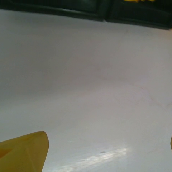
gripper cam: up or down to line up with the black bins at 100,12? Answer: up
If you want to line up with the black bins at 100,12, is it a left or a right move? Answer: left
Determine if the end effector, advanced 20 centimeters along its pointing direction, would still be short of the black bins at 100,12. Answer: No
